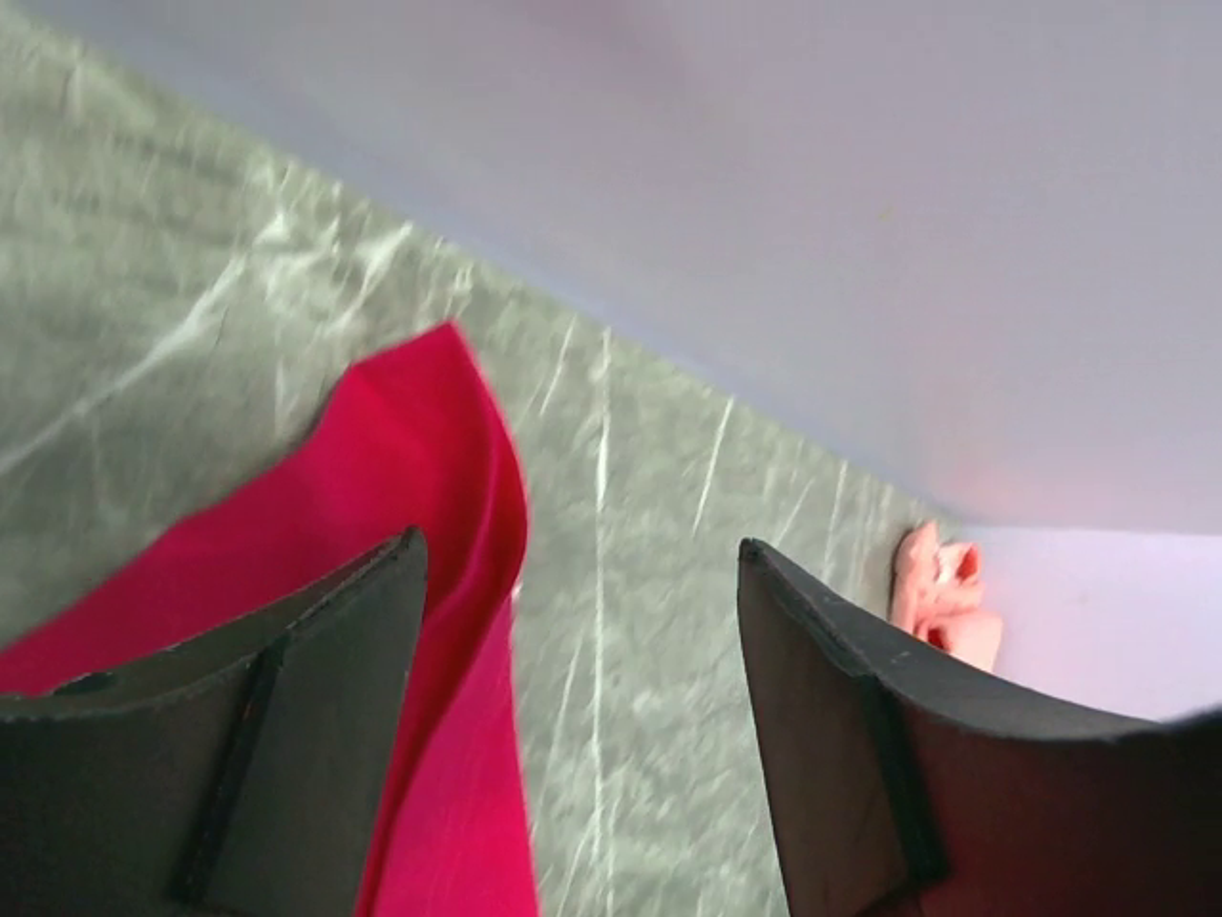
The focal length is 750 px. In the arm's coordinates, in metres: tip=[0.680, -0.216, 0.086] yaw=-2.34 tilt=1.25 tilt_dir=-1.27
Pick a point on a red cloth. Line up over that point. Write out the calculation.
Red cloth: pixel (409, 447)
Where the gripper would land: (385, 546)
Gap right in the picture ≈ 0.003 m
Gap up in the picture ≈ 0.025 m
Picture right, in the arm's axes = (cos(yaw), sin(yaw)) = (cos(-2.34), sin(-2.34)) = (-0.696, -0.718)
Picture up, in the arm's axes = (-sin(yaw), cos(yaw)) = (0.718, -0.696)
Move = gap right × picture right + gap up × picture up = 0.003 × (-0.696, -0.718) + 0.025 × (0.718, -0.696) = (0.016, -0.020) m
Goal = tip + move = (0.680, -0.216) + (0.016, -0.020) = (0.696, -0.236) m
Distance to move = √(0.016² + (-0.020)²) = 0.026 m
Lined up before the move (within 0.02 m)? 0.026 ≥ 0.02, so no
